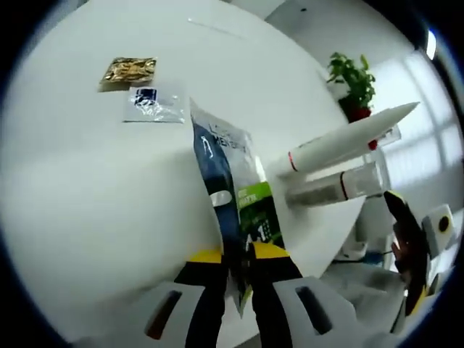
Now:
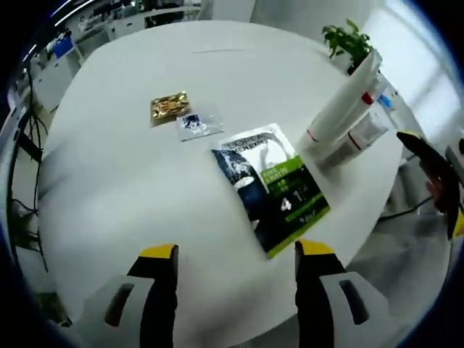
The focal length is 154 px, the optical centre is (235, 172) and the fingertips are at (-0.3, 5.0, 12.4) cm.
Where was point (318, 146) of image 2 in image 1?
[295, 176]
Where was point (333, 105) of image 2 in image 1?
[336, 139]
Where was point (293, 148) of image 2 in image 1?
[263, 168]
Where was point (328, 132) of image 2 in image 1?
[314, 165]
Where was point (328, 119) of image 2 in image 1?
[322, 151]
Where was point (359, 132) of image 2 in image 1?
[354, 180]
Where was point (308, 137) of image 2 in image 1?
[287, 162]
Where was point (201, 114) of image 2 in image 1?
[160, 91]
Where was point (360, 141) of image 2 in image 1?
[350, 190]
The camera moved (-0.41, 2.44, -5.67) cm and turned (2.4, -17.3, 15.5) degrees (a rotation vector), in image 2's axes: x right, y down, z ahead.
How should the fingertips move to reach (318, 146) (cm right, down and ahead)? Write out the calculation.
Match in image 1: (295, 176)
Lens distortion: too large to triangulate
Depth by eye ≈ 20.9 cm
Right of the camera ≈ 12.8 cm
Down from the camera ≈ -4.0 cm
Offset = (right, down, depth) - fingertips = (12.8, -4.0, 20.9) - (-0.3, 5.0, 12.4) = (13.1, -9.0, 8.5) cm
Between the fingers? no
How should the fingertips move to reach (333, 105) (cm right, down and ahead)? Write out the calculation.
Match in image 1: (336, 139)
Lens distortion: too large to triangulate
Depth by eye ≈ 14.5 cm
Right of the camera ≈ 12.0 cm
Down from the camera ≈ -8.2 cm
Offset = (right, down, depth) - fingertips = (12.0, -8.2, 14.5) - (-0.3, 5.0, 12.4) = (12.3, -13.2, 2.1) cm
Between the fingers? no
